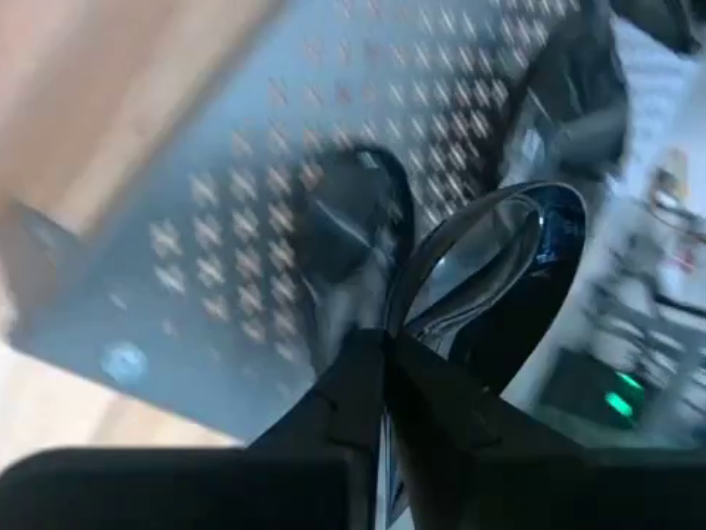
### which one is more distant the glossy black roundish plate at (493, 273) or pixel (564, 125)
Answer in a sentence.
Checking the glossy black roundish plate at (493, 273) against pixel (564, 125), the farther from the camera turns out to be pixel (564, 125).

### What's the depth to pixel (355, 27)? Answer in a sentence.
From the viewpoint of this photo, pixel (355, 27) is 13.8 cm away.

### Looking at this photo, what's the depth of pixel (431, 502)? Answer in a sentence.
In this image, the depth of pixel (431, 502) is roughly 7.4 cm.

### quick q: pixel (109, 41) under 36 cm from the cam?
Yes.

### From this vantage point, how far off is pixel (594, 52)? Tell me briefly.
Along the camera's viewing axis, pixel (594, 52) is 19.1 cm out.

